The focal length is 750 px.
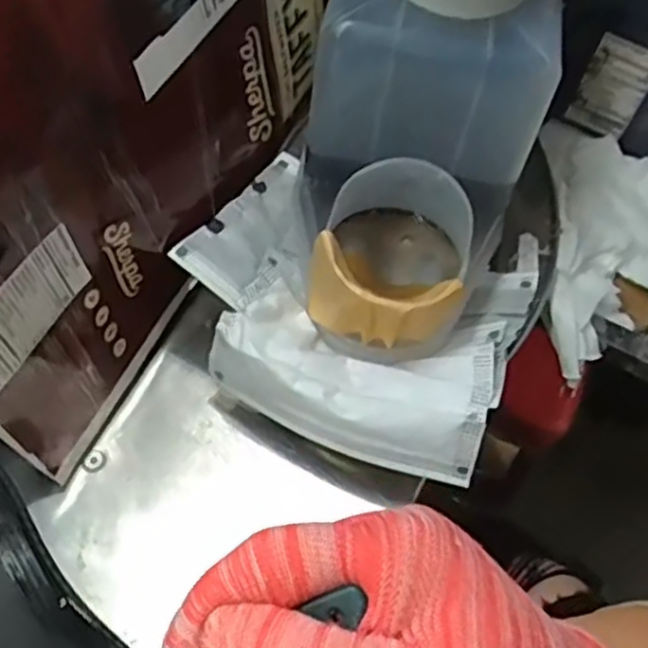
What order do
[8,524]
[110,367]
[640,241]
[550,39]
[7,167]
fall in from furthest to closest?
[640,241]
[110,367]
[550,39]
[7,167]
[8,524]

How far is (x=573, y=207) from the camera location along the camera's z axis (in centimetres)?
54.2

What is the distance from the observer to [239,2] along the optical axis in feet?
1.504

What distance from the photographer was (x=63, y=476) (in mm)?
444

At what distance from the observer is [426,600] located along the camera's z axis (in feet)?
0.628

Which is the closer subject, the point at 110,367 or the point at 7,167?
the point at 7,167

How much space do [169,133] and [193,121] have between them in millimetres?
22

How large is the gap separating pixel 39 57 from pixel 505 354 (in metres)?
0.292

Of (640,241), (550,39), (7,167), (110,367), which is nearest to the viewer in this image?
(7,167)

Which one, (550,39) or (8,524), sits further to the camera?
(550,39)

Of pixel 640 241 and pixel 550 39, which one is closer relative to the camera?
pixel 550 39

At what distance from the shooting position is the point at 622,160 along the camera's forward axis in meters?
0.569

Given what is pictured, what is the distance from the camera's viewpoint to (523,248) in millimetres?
523

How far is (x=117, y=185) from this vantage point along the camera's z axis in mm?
408

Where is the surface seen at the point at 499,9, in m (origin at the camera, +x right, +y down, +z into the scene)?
(0.094, -0.169, 0.403)

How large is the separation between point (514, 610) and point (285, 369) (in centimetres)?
25.5

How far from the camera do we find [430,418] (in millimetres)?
419

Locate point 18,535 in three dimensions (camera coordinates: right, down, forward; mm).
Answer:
(-111, 77, 276)

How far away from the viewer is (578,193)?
0.553m

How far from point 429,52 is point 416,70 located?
0.47 inches

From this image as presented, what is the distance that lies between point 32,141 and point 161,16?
0.352 feet

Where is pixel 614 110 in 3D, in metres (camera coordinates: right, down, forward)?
(0.218, -0.160, 0.562)

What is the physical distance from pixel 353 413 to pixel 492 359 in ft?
0.291
